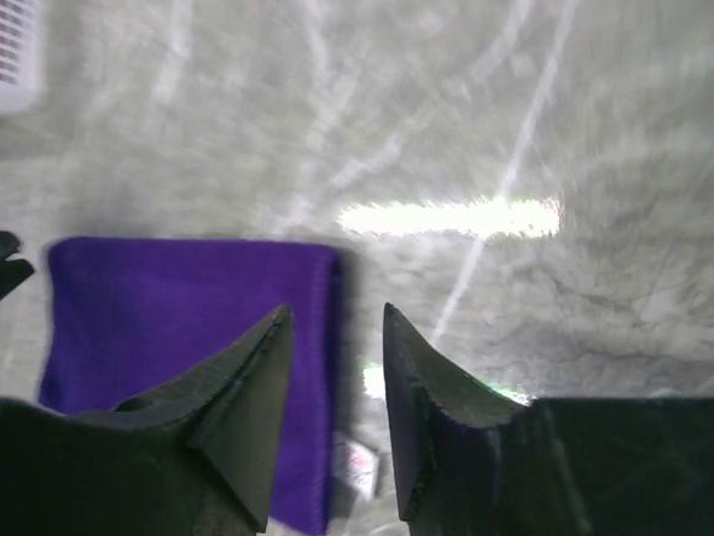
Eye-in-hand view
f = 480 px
fingertip approach offset of the basket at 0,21 - 33 cm
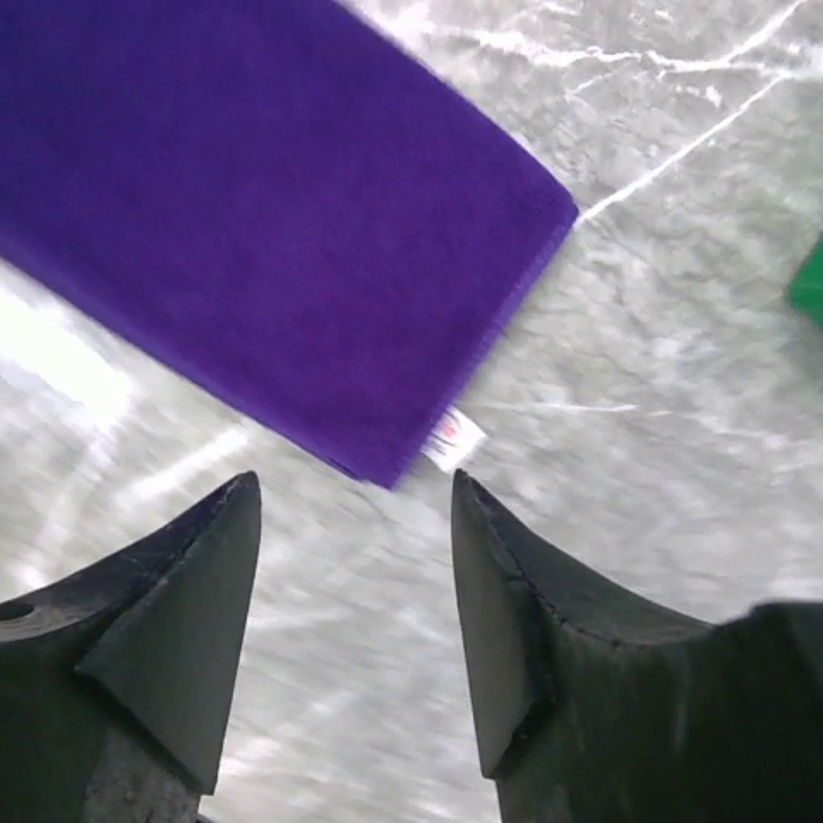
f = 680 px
fingertip approach offset of the white tag at 456,436 - 10 cm
